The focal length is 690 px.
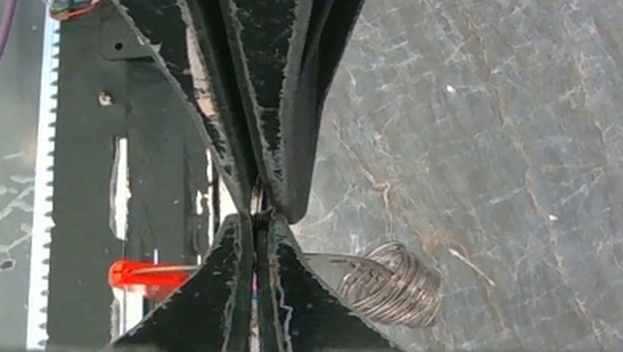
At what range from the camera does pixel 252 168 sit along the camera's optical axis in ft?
0.50

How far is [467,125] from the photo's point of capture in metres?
0.46

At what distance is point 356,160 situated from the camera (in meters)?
0.46

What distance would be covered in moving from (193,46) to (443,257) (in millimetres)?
342

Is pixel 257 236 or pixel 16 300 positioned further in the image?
pixel 16 300

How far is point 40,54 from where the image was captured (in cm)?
50.0

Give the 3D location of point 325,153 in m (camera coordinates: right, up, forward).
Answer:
(0.009, 0.015, 0.465)

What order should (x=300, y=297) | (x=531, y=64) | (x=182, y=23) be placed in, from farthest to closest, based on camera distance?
(x=531, y=64) > (x=182, y=23) > (x=300, y=297)

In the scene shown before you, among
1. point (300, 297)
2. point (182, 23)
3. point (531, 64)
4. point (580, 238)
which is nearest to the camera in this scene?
point (300, 297)

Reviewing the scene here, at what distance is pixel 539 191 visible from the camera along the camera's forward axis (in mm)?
446

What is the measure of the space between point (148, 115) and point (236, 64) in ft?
1.20

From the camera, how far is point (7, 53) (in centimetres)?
50.3

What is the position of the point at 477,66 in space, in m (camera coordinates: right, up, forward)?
(0.111, 0.075, 0.471)

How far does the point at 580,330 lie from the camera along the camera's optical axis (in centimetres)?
42.3

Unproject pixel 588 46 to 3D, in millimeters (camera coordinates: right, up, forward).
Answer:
(184, 86, 468)

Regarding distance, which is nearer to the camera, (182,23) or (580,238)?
(182,23)

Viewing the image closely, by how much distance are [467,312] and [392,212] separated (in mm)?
76

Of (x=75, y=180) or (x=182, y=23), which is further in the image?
(x=75, y=180)

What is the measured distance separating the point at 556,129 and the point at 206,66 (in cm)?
37.4

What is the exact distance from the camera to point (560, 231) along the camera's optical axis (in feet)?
1.44

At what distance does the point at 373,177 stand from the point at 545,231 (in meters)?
0.11

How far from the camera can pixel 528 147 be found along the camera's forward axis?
1.492 ft

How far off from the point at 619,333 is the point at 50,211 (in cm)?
37.1
